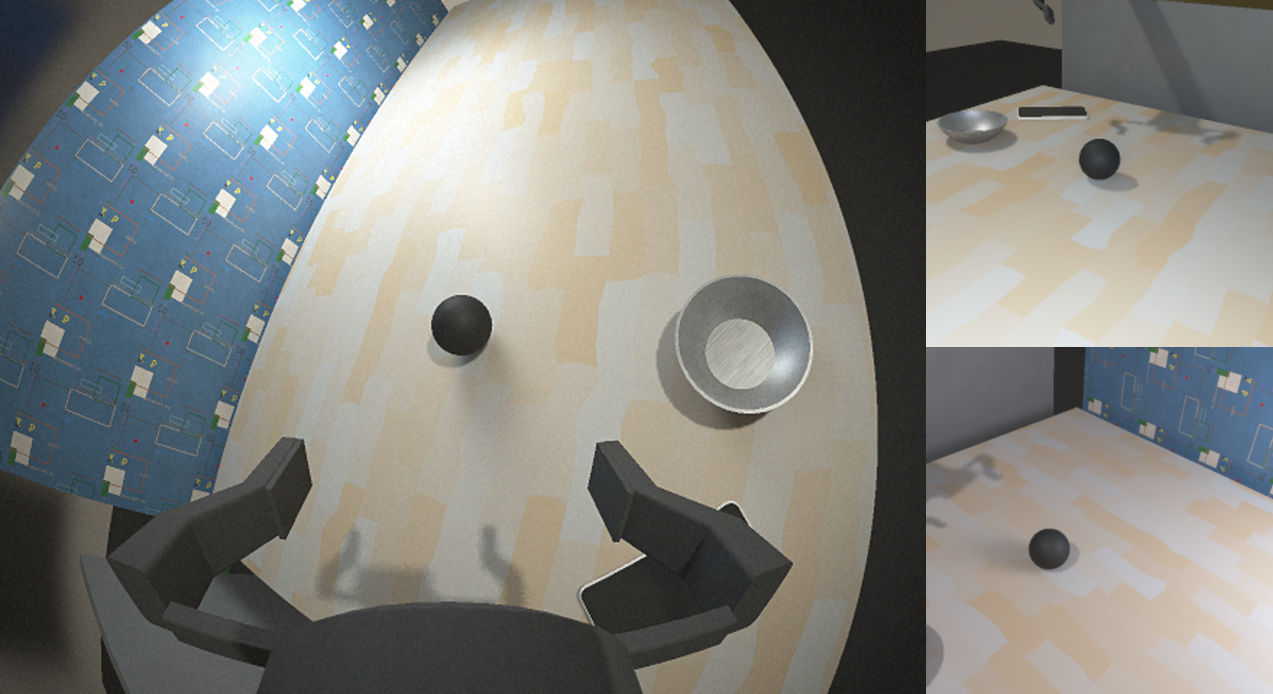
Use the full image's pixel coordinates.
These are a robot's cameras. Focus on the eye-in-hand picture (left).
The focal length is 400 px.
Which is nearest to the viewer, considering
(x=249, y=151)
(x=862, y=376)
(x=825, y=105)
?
(x=862, y=376)

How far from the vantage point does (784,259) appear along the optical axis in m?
0.305

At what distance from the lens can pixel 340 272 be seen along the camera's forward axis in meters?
0.646

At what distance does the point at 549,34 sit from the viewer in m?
0.696

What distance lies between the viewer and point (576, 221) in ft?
1.483

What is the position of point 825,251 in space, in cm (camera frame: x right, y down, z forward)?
(38.0, -10.1, 28.1)

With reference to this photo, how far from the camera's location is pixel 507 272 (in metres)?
0.471

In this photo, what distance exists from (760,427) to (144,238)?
87.6 cm

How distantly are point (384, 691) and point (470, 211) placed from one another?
56.9 centimetres

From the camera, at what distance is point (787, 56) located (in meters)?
1.190

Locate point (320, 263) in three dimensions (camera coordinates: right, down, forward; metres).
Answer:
(-0.266, -0.155, 0.694)

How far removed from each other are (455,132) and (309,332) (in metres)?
0.451

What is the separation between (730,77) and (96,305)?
107.5cm

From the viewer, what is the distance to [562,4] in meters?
0.755

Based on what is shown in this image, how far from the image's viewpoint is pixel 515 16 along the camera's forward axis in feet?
2.726

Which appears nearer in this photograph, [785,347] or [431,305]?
[785,347]

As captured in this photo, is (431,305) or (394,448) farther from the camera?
(431,305)
